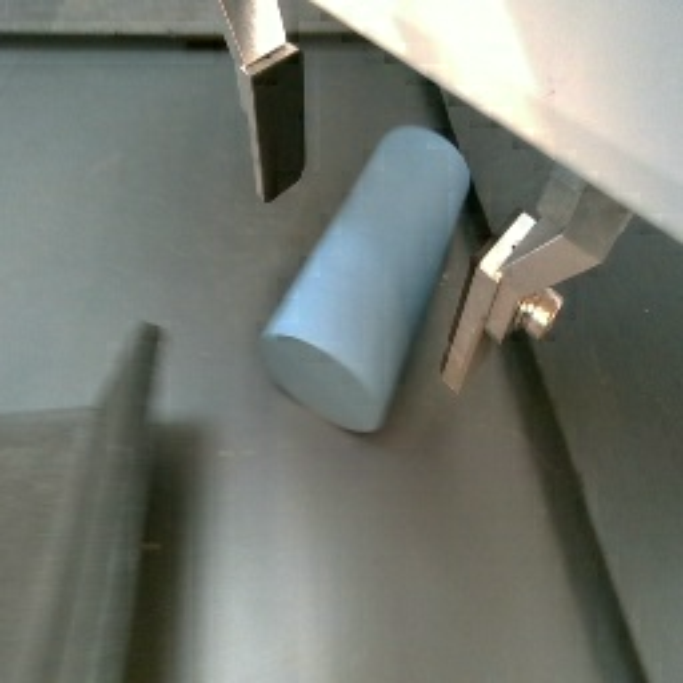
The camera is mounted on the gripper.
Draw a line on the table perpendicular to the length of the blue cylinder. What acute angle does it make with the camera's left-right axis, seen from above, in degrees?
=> 24°.
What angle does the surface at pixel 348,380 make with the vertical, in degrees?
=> 1°.
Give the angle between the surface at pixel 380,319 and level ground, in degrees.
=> 29°.
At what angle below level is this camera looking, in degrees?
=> 51°.
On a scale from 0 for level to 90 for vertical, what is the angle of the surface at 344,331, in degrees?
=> 6°.
